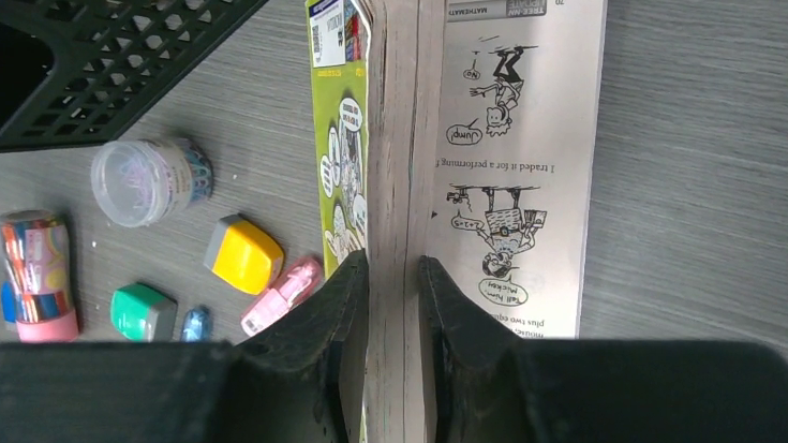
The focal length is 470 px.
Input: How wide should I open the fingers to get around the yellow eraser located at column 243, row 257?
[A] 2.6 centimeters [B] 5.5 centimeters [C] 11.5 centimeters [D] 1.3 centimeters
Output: B
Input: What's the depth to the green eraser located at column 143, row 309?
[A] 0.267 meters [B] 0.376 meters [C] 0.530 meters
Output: B
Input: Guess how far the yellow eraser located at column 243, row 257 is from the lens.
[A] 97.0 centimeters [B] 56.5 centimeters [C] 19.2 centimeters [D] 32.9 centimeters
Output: D
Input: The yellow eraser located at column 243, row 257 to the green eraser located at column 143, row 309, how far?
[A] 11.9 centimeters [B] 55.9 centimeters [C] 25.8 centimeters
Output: A
